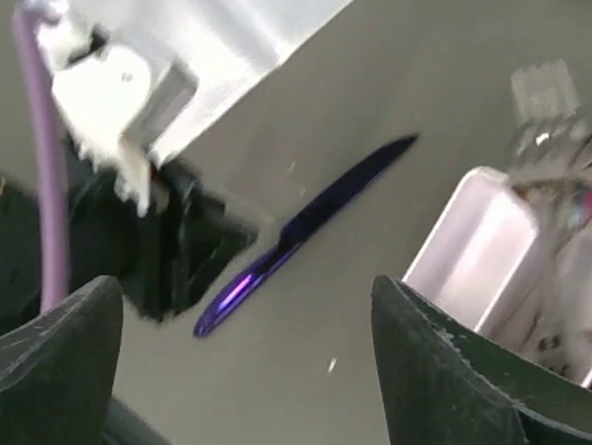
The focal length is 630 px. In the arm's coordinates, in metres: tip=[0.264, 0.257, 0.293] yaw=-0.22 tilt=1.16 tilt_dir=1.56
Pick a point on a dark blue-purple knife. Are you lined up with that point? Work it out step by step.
Dark blue-purple knife: at (295, 234)
Going straight down, the gripper lands at: (441, 333)
Offset right in the image ≈ -0.097 m
Offset up in the image ≈ 0.071 m
Image right, in the arm's axes = (cos(yaw), sin(yaw)) = (cos(-0.22), sin(-0.22)) = (0.976, -0.218)
Image up, in the arm's axes = (-sin(yaw), cos(yaw)) = (0.218, 0.976)
Move = offset right × image right + offset up × image up = -0.097 × (0.976, -0.218) + 0.071 × (0.218, 0.976) = (-0.079, 0.090) m
New position = tip + move = (0.264, 0.257) + (-0.079, 0.090) = (0.185, 0.347) m
Length of the move = √((-0.079)² + 0.090²) = 0.120 m
Lined up (within 0.02 m)? 0.120 ≥ 0.02, so no
